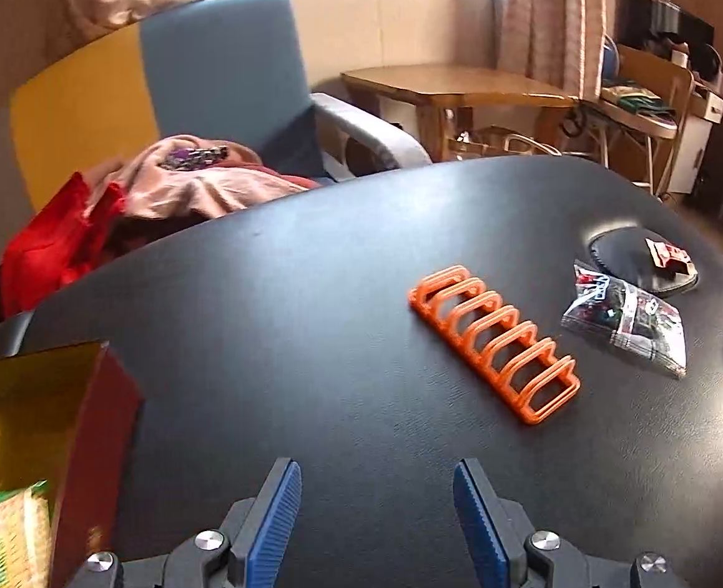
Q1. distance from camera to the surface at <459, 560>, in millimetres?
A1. 150

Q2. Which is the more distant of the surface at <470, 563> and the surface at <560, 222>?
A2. surface at <560, 222>

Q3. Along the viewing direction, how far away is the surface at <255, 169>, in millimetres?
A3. 613

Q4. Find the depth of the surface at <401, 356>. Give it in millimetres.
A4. 254

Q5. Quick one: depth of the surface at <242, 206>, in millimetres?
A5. 529

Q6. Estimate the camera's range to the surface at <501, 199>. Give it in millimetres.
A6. 419

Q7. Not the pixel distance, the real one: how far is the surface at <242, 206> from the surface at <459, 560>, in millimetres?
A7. 508

